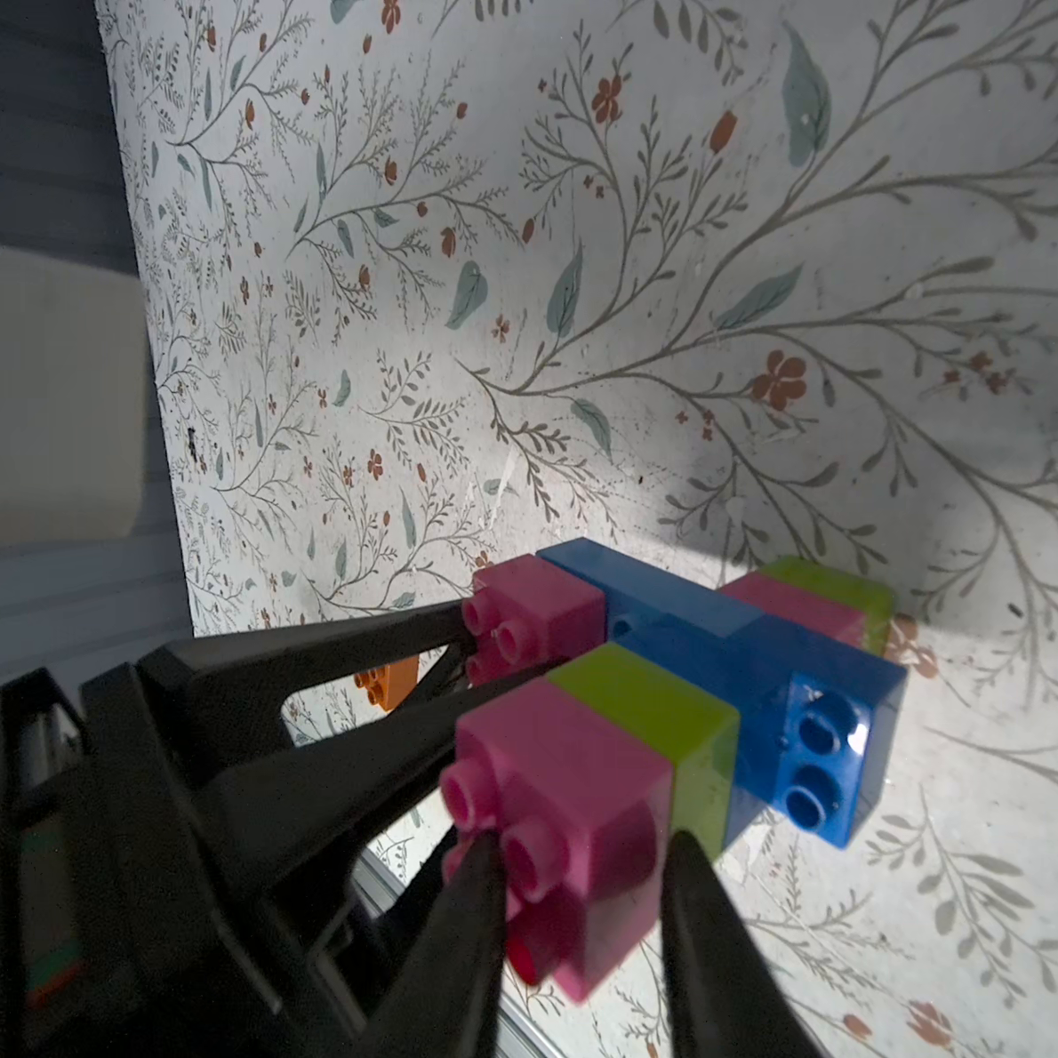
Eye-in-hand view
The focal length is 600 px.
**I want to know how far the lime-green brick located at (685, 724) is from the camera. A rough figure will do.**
10 cm

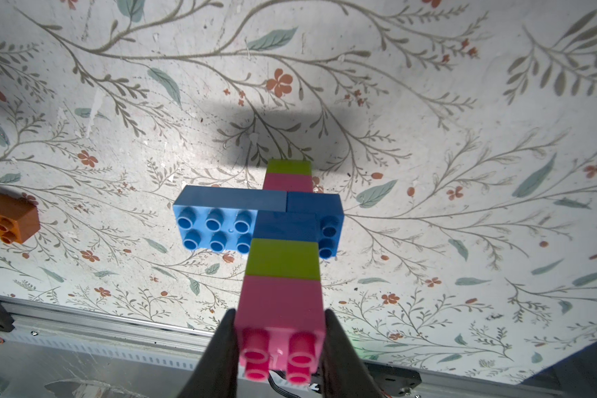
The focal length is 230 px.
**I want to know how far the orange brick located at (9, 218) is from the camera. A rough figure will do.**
20 cm

